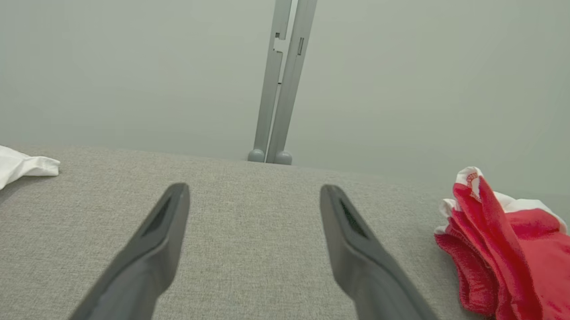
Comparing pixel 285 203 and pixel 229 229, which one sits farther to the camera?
pixel 285 203

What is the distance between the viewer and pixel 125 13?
612 mm

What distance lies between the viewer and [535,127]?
911 mm

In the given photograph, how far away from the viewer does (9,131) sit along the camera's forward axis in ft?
2.159

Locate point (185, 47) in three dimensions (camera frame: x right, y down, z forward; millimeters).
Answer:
(-204, -233, 664)

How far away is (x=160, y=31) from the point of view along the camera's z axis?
0.640 metres

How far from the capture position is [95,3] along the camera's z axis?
59.2cm

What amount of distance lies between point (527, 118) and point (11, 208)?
107.4cm

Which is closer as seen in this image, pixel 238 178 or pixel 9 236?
pixel 9 236

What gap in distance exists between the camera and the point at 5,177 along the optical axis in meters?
0.280

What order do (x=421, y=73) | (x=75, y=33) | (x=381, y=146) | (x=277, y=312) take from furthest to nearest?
1. (x=381, y=146)
2. (x=421, y=73)
3. (x=75, y=33)
4. (x=277, y=312)

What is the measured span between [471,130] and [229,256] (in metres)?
0.809

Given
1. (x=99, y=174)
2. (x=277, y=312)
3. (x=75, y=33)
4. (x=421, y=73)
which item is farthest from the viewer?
(x=421, y=73)

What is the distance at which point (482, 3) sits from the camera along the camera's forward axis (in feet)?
2.415

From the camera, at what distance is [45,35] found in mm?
595

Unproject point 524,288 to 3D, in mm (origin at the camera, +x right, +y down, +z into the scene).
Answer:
(163, 88, 234)

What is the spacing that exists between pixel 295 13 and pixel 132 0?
0.320m

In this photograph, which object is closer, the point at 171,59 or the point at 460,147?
the point at 171,59

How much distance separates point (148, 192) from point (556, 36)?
37.08 inches

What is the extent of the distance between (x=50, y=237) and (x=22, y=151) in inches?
7.88

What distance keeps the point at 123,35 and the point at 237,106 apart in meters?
0.272

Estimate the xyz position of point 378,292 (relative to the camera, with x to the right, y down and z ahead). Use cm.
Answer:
(2.0, 2.8, 7.0)

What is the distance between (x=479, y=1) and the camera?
0.732 metres
